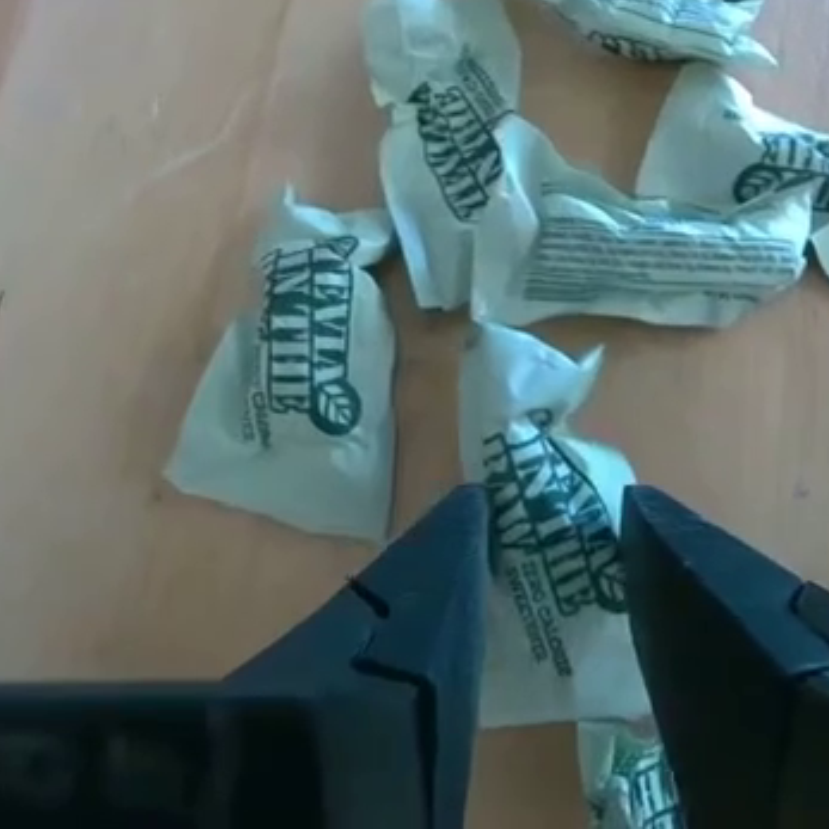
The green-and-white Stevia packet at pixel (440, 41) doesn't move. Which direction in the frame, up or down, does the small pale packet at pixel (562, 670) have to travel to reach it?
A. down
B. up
B
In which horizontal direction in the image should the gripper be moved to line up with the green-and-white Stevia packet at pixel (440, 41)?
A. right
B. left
B
